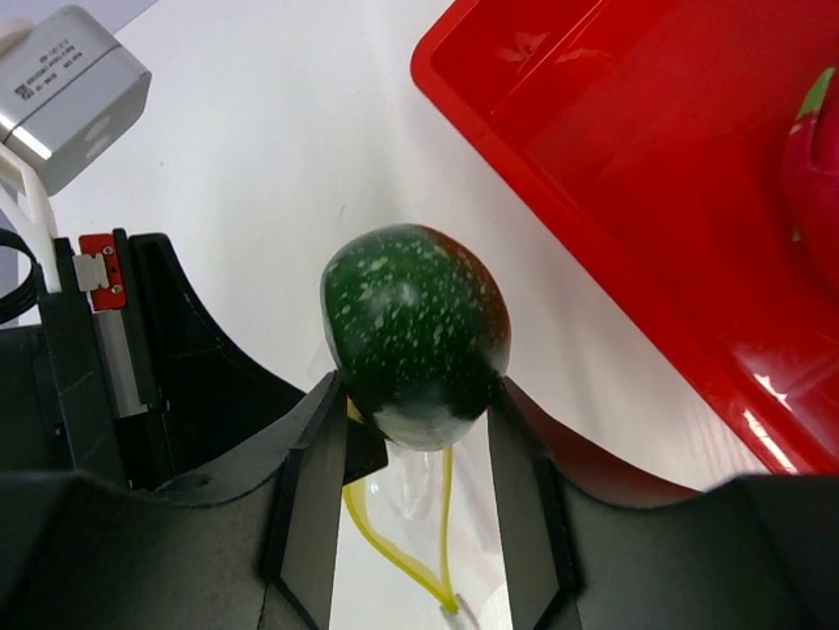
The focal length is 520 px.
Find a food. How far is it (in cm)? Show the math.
Location: (416, 330)
Edge pixels: (337, 368), (504, 301)
Size in pixels = √((504 - 337)² + (368 - 301)²) = 180 px
Physical size ≈ 4.4 cm
Distance = focal length · physical size / size in pixels = 520 · 4.4 / 180 = 12.7 cm
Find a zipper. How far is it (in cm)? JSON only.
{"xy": [395, 538], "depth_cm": 34.3}
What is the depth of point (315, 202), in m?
0.404
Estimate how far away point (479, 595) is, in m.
0.067
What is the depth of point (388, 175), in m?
0.376
